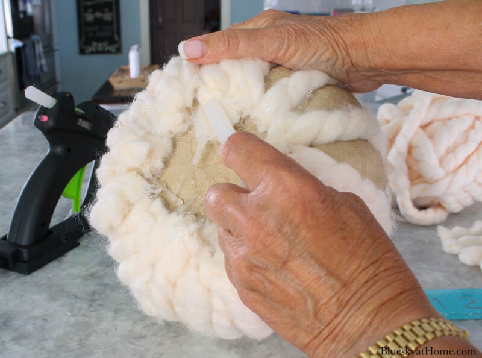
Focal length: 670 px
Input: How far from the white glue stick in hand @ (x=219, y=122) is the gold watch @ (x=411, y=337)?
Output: Looks like 16.9 cm.
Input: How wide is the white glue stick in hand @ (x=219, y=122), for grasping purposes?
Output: About 1.2 cm.
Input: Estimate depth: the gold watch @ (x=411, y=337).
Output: About 33.0 cm from the camera.
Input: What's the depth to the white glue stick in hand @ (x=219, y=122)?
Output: It's about 41.0 cm away.
